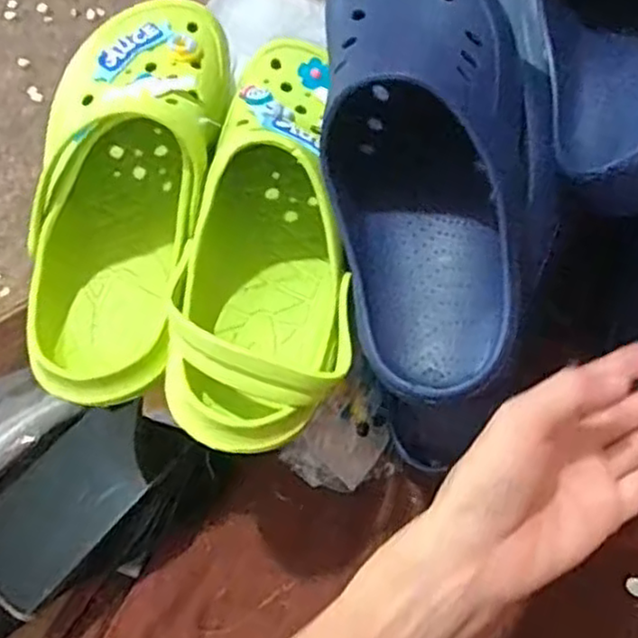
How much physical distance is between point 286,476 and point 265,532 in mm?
42

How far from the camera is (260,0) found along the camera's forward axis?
0.69 meters

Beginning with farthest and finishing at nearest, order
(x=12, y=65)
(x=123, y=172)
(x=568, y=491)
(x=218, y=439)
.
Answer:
(x=12, y=65) > (x=123, y=172) > (x=218, y=439) > (x=568, y=491)

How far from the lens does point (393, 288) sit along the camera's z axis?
0.41 meters

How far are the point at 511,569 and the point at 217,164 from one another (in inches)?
10.37

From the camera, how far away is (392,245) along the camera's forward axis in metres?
0.41

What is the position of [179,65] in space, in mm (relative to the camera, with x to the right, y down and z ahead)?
(-94, -174, 491)

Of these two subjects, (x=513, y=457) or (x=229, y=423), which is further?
(x=229, y=423)

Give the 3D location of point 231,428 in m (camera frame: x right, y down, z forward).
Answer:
(-0.045, 0.058, 0.391)

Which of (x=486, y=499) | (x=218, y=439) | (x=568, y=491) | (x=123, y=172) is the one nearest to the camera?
(x=486, y=499)

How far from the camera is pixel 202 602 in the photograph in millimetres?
522

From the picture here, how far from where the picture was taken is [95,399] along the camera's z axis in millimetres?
429

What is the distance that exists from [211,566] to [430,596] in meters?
0.27

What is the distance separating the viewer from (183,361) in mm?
404

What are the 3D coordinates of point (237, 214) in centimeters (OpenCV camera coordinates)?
(-5.3, -7.0, 47.8)

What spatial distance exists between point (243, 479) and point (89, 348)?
15.8cm

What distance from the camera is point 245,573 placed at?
1.737 ft

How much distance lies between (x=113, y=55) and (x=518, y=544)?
1.324ft

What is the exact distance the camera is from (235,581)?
1.730 ft

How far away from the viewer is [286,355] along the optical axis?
44.5 centimetres

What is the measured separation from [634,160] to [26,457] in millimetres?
457

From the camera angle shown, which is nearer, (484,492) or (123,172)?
(484,492)

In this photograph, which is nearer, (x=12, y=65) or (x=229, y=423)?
(x=229, y=423)
